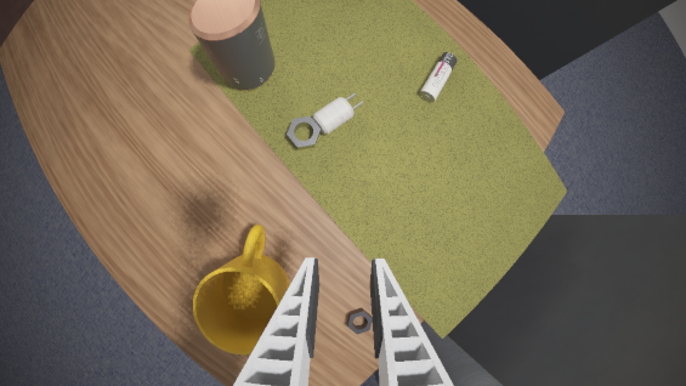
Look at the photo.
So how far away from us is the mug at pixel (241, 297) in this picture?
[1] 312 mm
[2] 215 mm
[1]
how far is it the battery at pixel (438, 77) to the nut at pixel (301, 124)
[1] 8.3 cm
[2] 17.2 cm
[2]
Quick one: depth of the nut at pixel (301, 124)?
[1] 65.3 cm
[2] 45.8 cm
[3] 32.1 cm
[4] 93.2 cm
[3]
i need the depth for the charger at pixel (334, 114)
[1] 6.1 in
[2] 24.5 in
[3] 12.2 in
[3]
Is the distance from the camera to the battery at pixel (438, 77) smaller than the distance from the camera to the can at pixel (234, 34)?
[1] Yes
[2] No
[2]
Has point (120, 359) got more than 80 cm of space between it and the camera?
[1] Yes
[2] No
[1]
